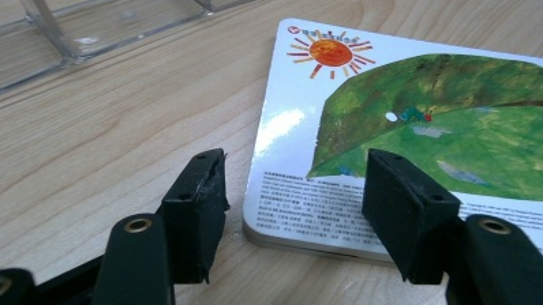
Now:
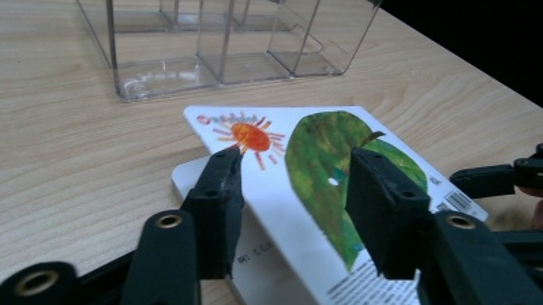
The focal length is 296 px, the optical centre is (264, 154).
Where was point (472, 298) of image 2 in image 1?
on the gripper
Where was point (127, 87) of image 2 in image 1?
out of view
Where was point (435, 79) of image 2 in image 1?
out of view
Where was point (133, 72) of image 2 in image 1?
out of view
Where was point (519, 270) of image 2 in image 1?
on the gripper
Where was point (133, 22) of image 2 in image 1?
out of view
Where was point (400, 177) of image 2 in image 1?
on the gripper
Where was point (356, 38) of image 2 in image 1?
out of view
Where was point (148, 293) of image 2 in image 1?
on the gripper
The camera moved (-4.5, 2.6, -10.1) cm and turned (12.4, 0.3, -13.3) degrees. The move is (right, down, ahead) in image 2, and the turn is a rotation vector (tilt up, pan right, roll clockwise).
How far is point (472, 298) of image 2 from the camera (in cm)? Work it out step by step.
In image 1: it moves with the camera, so can't triangulate
Depth ~ 4.6 cm
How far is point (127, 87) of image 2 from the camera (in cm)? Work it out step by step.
In image 1: out of view, so can't triangulate
Depth ~ 22.0 cm
